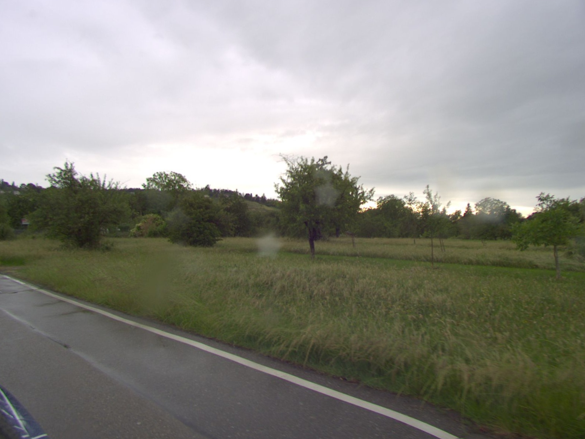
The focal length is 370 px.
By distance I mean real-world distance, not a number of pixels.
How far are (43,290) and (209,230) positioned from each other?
19.5 m

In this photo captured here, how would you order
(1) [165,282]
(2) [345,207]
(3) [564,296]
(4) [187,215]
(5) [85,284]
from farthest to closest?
(4) [187,215]
(2) [345,207]
(1) [165,282]
(5) [85,284]
(3) [564,296]

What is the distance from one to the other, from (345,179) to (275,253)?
10226mm

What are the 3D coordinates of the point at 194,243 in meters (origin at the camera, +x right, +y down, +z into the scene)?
(-7.69, 1.82, 29.71)

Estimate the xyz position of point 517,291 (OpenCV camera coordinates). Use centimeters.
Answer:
(532, 164, 865)

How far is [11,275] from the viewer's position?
15.0m

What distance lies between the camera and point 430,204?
704 inches

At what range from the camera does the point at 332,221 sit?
21.1 meters

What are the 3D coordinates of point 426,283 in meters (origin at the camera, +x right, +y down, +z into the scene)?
(3.54, 1.63, 9.72)

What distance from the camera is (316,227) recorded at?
2151cm

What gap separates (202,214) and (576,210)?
112 feet

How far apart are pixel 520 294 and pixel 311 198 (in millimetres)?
13704

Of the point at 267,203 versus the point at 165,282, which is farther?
the point at 267,203

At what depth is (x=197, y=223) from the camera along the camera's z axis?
2973 centimetres

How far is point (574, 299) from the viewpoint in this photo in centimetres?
763

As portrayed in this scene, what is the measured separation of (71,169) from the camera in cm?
2397

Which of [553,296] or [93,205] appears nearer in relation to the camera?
[553,296]

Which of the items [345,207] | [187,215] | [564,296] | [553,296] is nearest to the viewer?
[553,296]

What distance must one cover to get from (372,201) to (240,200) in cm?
4855

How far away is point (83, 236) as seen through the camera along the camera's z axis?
24.0 metres

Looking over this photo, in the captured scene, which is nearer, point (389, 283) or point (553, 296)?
point (553, 296)

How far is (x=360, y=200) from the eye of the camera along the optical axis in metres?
22.0

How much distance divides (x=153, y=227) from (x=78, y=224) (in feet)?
96.6
